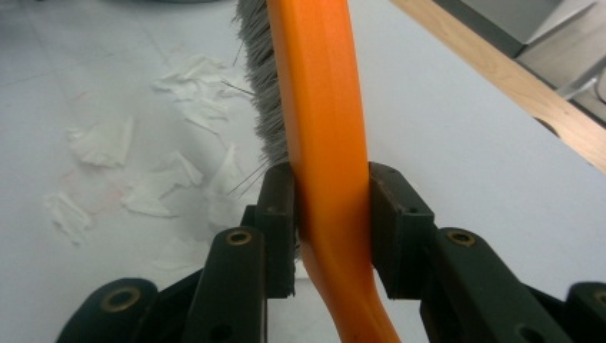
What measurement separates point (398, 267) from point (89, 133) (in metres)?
0.27

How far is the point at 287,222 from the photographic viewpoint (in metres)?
0.07

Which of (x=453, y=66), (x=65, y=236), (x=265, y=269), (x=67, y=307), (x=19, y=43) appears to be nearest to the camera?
(x=265, y=269)

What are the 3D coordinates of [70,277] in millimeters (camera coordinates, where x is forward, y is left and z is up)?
(197, 148, -68)

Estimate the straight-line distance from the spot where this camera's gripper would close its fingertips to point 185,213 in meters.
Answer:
0.15

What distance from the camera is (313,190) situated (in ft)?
0.29

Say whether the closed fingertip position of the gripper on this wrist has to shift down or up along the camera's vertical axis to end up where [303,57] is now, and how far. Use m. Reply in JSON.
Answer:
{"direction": "up", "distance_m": 0.037}

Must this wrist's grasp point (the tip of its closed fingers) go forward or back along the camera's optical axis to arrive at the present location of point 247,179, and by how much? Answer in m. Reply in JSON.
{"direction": "forward", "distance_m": 0.136}

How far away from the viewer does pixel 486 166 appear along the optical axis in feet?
0.95

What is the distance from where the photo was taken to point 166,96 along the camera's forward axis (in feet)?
0.93

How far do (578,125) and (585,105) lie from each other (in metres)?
1.34

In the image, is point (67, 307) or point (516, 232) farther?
point (516, 232)

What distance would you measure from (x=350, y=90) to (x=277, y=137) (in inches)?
2.25

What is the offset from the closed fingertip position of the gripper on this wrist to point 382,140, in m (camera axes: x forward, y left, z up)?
(0.175, -0.065, 0.035)

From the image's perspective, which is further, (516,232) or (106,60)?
(106,60)

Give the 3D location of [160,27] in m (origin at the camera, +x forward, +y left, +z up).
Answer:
(0.329, 0.151, 0.153)

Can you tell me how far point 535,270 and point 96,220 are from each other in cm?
33.2

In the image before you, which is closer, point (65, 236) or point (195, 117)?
point (65, 236)

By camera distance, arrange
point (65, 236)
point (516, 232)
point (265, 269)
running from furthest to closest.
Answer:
point (516, 232) > point (65, 236) > point (265, 269)

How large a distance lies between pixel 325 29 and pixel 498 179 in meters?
0.27

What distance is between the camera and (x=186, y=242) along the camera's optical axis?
0.712 feet

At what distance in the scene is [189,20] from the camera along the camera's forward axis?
0.34 metres

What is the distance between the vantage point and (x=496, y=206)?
0.881ft

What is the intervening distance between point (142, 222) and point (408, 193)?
0.20 m

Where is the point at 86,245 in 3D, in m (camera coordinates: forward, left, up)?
(0.208, 0.146, -0.050)

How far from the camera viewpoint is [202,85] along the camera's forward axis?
0.966 feet

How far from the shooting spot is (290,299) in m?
0.21
